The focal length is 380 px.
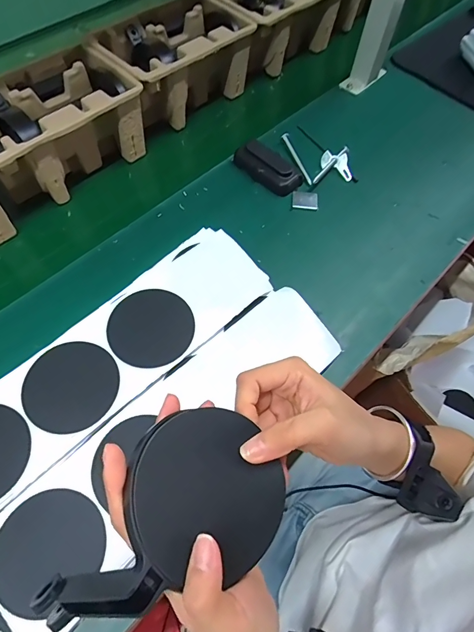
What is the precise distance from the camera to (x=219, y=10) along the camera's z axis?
23.90 inches

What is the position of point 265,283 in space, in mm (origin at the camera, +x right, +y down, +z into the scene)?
(34, -39, 464)

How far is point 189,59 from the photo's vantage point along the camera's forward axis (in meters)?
0.531

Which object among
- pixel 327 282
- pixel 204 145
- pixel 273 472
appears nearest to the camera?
pixel 273 472

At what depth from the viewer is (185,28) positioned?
0.618m

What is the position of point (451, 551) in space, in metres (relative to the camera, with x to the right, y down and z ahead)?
(0.150, 0.165, 0.264)

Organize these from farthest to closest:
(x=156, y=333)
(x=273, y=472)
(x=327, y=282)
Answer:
(x=327, y=282), (x=156, y=333), (x=273, y=472)

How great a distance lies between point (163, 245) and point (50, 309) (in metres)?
0.171

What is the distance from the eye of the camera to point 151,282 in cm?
45.2

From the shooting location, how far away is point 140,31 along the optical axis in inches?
22.75

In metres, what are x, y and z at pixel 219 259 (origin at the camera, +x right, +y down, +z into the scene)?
(-0.022, -0.070, 0.466)

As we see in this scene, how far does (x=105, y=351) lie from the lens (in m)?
0.406

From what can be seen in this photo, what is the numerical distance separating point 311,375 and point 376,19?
2.126ft

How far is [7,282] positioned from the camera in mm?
526

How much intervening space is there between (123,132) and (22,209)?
19.0 cm

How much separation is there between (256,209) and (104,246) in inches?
8.51

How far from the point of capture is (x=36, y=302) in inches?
19.09

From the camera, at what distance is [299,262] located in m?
0.493

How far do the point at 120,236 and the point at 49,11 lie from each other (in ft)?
2.244

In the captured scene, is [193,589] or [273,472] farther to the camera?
[273,472]

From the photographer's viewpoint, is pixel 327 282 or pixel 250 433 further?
pixel 327 282

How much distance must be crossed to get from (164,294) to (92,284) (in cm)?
13.0

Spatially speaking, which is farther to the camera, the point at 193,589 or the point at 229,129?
the point at 229,129
